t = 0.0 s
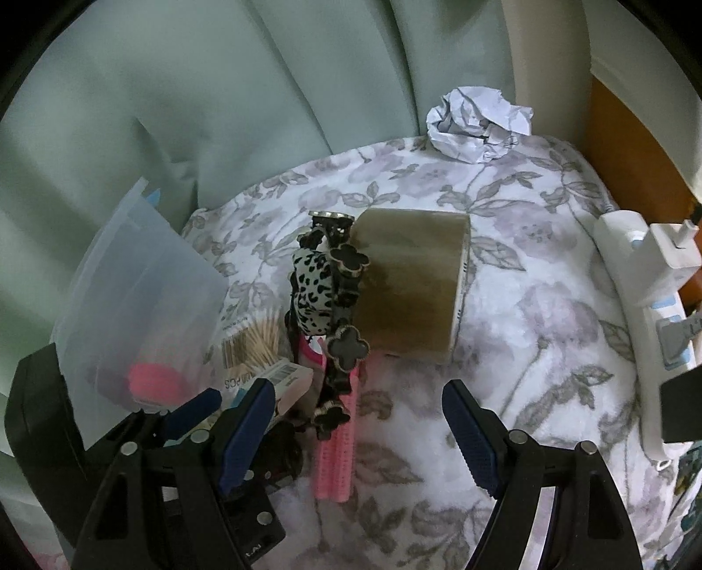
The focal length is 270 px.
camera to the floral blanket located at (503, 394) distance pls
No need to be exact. I'd say 14cm.
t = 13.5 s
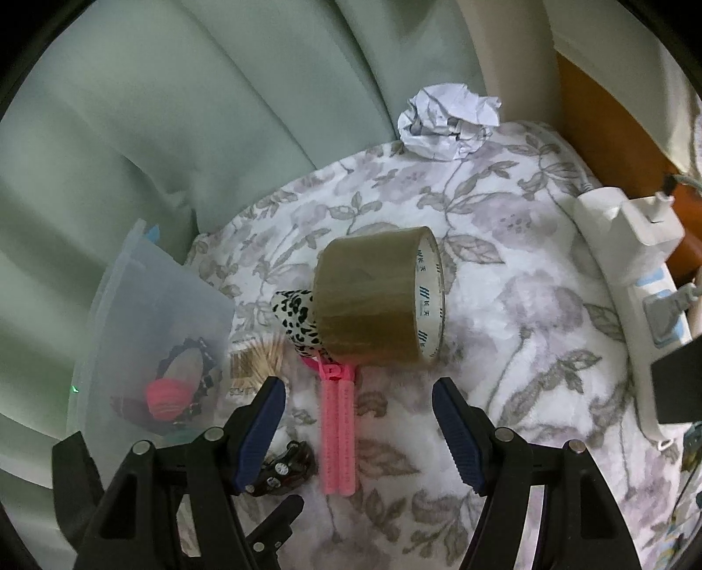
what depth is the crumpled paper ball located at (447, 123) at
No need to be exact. 19cm, roughly.
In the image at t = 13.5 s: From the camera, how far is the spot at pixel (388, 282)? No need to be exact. Maybe 12cm.
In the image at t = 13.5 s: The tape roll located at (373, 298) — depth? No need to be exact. The camera is 12cm from the tape roll located at (373, 298).
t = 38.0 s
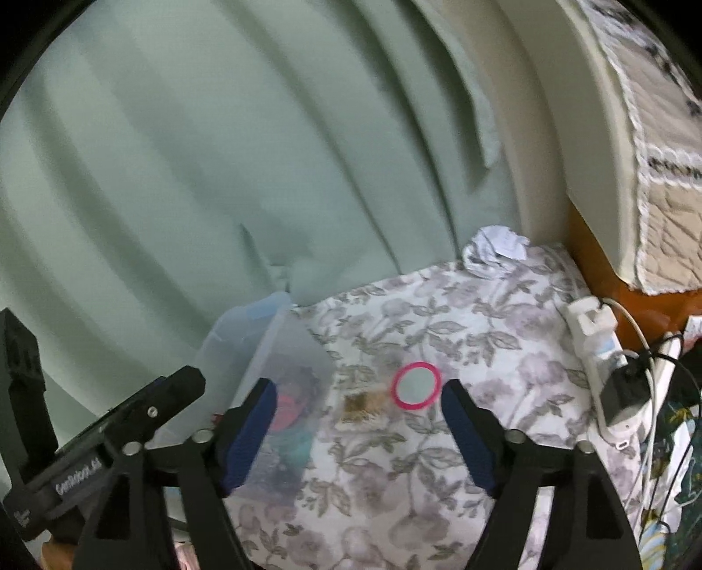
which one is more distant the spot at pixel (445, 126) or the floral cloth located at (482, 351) The floral cloth located at (482, 351), it's more distant.
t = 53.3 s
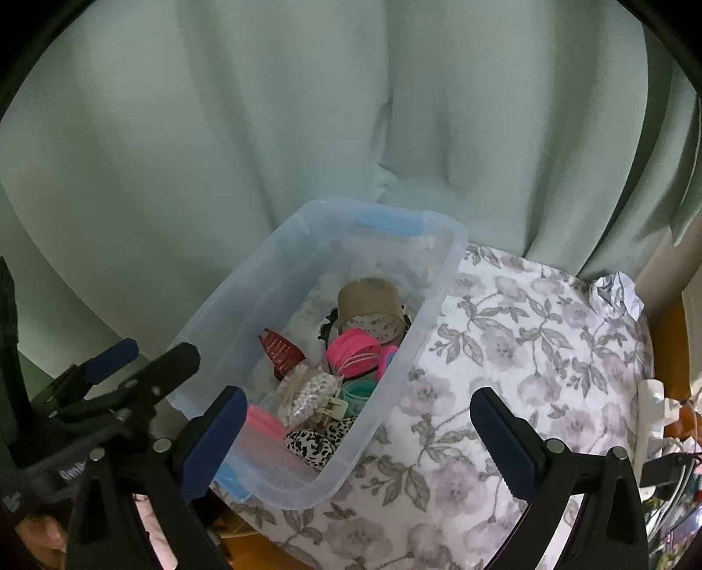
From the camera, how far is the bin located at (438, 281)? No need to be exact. Somewhere near 21cm.
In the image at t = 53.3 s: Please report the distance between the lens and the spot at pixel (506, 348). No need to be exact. Depth: 33cm.
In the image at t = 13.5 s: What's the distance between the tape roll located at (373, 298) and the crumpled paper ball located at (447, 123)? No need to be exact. About 19cm.
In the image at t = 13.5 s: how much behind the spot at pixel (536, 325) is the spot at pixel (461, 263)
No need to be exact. The spot at pixel (461, 263) is 5cm farther back.
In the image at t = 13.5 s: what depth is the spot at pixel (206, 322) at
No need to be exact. 27cm or so.
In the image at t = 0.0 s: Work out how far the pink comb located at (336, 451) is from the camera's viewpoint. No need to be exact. Depth: 14cm.
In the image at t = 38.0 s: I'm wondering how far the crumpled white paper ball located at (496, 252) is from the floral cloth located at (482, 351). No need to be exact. Straight line: 14cm.
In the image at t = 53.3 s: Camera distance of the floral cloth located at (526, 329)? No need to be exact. Roughly 34cm from the viewpoint.
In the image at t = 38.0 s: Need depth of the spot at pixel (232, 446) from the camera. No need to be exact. The camera is 7cm from the spot at pixel (232, 446).
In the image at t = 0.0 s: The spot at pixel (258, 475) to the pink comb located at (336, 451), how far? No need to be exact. About 5cm, straight-line.
